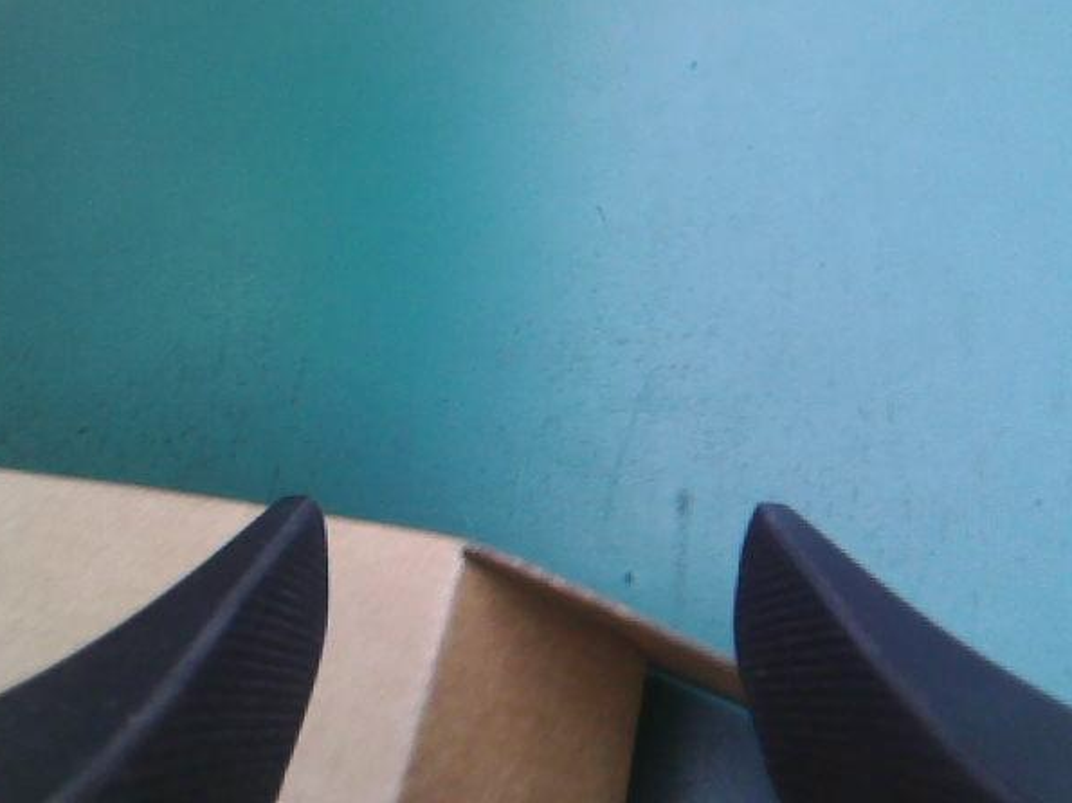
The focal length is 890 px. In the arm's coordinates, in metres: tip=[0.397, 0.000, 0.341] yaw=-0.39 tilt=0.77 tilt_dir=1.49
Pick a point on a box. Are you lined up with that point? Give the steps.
Box: at (478, 677)
Going straight down, the gripper lands at: (701, 636)
Gap right in the image ≈ -0.042 m
Gap up in the image ≈ -0.015 m
Image right, in the arm's axes = (cos(yaw), sin(yaw)) = (cos(-0.39), sin(-0.39)) = (0.925, -0.380)
Image up, in the arm's axes = (-sin(yaw), cos(yaw)) = (0.380, 0.925)
Move = gap right × image right + gap up × image up = -0.042 × (0.925, -0.380) + (-0.015) × (0.380, 0.925) = (-0.045, 0.002) m
New position = tip + move = (0.397, 0.000) + (-0.045, 0.002) = (0.352, 0.002) m
Length of the move = √((-0.045)² + 0.002²) = 0.045 m
Lined up (within 0.02 m)? 0.045 ≥ 0.02, so no
